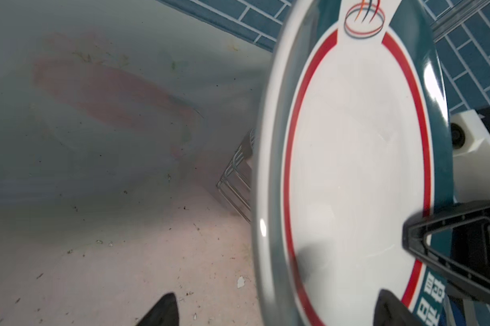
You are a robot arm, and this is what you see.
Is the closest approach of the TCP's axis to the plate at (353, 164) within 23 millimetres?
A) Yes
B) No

B)

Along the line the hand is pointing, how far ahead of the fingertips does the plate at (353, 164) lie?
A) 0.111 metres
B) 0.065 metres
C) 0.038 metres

B)

